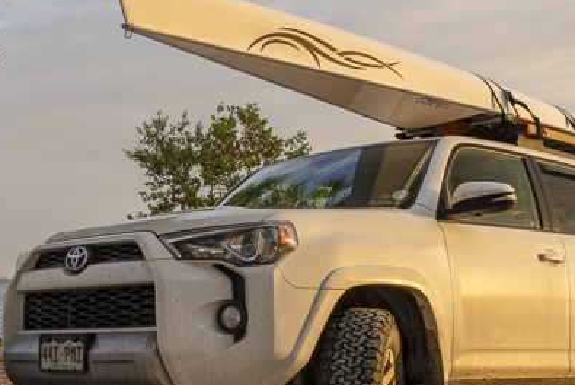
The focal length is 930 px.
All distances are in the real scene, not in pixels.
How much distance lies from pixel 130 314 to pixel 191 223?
1.69ft

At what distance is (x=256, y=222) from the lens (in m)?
4.24

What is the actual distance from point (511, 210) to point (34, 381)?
2958mm

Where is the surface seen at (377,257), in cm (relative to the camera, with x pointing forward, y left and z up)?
(452, -43, -31)

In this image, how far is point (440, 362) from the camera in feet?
15.6

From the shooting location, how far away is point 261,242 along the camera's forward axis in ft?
13.7

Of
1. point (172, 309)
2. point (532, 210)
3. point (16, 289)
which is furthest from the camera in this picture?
point (532, 210)

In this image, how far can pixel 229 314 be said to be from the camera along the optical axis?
4.10m

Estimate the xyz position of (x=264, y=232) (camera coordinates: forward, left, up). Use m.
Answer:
(4.20, 0.11, -0.18)

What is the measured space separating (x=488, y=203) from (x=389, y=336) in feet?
3.02

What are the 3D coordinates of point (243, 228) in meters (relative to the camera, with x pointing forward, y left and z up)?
(4.23, 0.20, -0.16)

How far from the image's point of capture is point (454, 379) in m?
4.94

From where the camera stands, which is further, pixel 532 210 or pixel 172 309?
pixel 532 210

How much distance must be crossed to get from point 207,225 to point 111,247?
0.55 meters

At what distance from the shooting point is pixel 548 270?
219 inches

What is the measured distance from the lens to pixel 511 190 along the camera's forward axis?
4762mm

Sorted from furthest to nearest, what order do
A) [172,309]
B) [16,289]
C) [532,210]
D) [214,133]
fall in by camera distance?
[214,133], [532,210], [16,289], [172,309]

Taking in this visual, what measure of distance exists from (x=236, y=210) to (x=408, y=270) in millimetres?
897

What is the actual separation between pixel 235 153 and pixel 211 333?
17.6 meters

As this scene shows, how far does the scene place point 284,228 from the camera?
167 inches

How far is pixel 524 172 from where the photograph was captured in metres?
5.99

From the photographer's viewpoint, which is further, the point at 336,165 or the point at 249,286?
the point at 336,165

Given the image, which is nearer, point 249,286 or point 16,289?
point 249,286
